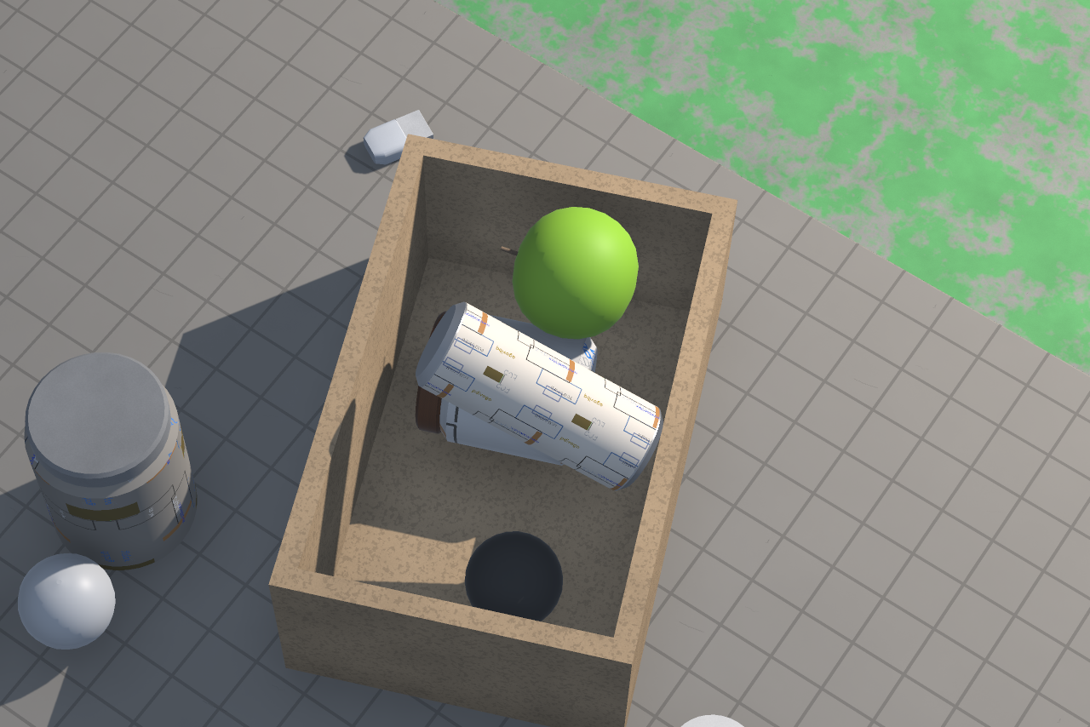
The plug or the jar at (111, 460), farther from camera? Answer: the plug
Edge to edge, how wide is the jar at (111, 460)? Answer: roughly 0.08m
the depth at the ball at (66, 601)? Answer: roughly 1.40m
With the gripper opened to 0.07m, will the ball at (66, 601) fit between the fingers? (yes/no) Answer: yes
